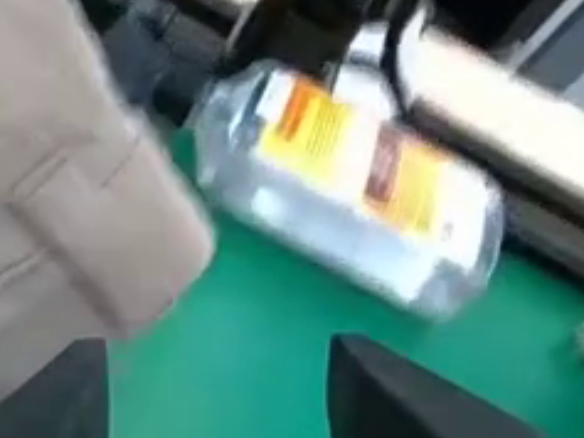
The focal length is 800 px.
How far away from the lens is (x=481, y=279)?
0.41 meters

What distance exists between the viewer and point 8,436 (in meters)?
0.07

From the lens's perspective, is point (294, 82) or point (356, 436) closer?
point (356, 436)

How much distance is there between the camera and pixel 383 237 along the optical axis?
39.7 centimetres

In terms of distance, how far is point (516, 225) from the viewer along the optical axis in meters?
0.51

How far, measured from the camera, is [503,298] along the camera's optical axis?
1.554ft

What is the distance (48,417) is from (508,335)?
0.41 m

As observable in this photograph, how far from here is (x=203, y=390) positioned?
1.091ft

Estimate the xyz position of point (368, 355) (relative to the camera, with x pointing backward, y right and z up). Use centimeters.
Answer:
(-10.0, 0.9, -1.7)

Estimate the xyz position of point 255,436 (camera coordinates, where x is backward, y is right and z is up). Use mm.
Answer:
(-331, -16, -90)

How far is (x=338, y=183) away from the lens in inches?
15.43

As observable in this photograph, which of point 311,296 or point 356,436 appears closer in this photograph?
point 356,436

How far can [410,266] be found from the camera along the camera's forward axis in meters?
0.41

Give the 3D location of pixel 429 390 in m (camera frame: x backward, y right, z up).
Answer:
(-0.091, 0.015, -0.019)

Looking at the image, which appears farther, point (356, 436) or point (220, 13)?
point (220, 13)

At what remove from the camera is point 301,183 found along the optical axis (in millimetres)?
388

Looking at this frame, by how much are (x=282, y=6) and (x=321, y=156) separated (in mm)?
73

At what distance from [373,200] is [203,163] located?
8.4 cm

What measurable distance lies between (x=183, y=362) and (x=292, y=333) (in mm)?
62

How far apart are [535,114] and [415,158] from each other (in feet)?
0.67

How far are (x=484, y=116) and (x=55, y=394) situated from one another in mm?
508
